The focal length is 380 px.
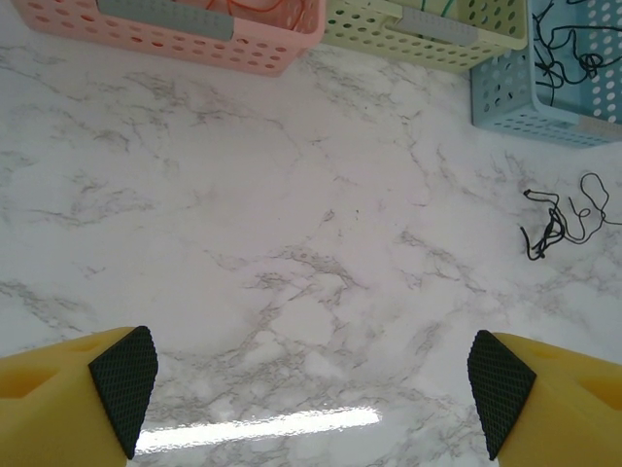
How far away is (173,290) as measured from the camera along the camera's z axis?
0.297 meters

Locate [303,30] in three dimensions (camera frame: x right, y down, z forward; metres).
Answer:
(-0.004, -0.157, 0.293)

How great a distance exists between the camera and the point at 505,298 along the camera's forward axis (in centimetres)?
42.6

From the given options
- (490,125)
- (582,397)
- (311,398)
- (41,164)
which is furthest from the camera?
(490,125)

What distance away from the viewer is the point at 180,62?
1.028ft

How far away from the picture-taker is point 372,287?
1.193 feet

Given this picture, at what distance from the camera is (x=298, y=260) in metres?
0.338

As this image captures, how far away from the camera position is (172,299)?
296mm

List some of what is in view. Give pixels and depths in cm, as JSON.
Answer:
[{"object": "table", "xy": [293, 244], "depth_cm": 33.7}]

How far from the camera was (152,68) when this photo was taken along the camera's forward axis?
0.305 m

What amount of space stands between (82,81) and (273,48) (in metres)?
0.148

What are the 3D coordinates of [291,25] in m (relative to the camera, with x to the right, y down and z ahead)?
(-0.015, -0.175, 0.320)

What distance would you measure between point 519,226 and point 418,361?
206 mm

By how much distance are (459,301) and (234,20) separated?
0.334m

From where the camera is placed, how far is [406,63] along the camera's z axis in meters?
0.401

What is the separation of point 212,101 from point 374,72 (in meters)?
0.171

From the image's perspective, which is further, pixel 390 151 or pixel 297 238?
pixel 390 151

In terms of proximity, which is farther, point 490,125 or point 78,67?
point 490,125
